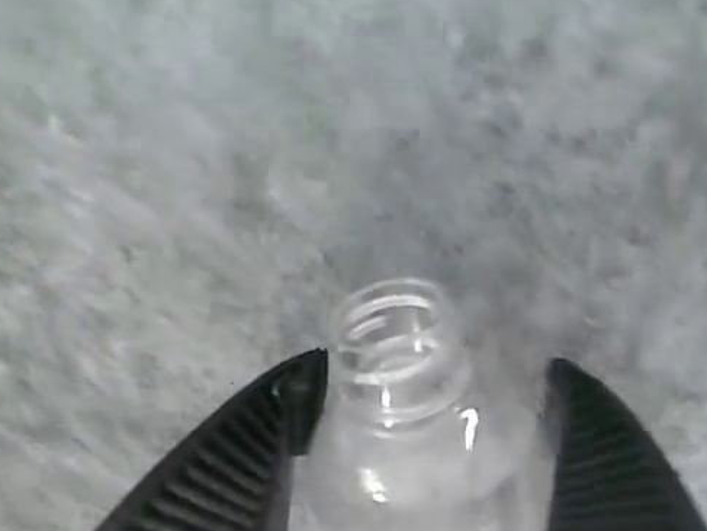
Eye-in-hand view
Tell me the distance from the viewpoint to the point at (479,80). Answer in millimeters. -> 107 mm.
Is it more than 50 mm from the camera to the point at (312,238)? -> Yes.
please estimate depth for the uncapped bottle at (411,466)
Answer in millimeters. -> 133 mm.
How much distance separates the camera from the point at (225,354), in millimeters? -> 132 mm.
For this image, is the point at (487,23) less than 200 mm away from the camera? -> Yes.
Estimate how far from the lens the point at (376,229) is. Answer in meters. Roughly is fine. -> 0.12 m.
